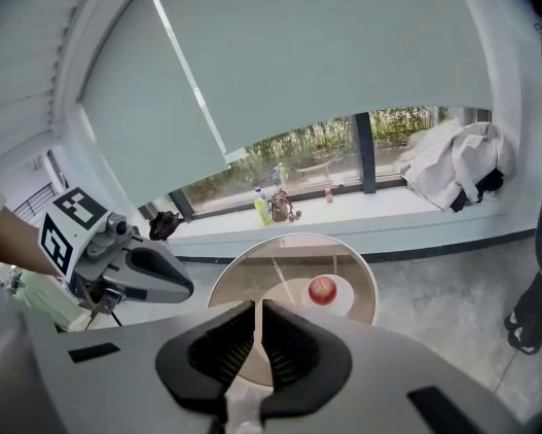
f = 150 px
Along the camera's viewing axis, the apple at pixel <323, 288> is 42.0 centimeters out.
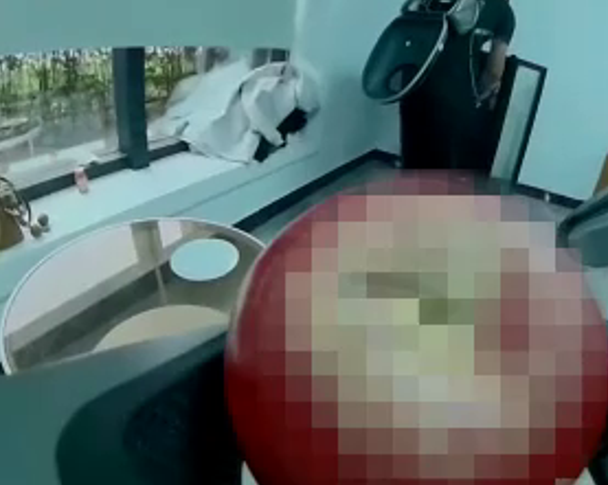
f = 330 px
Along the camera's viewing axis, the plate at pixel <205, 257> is 89.7 centimeters out.
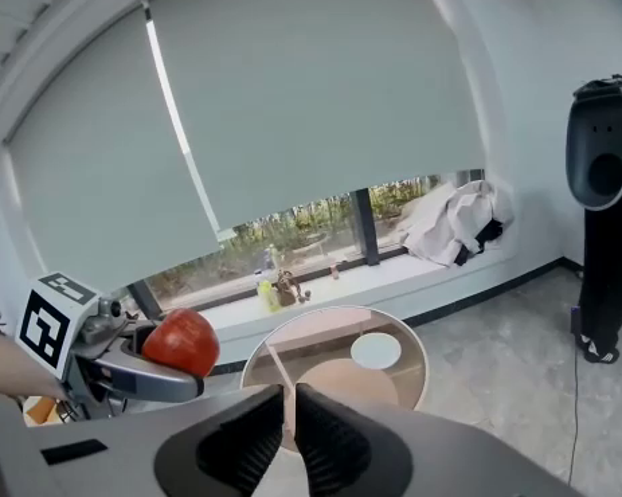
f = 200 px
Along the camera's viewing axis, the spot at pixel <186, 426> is 4.8 centimeters out.
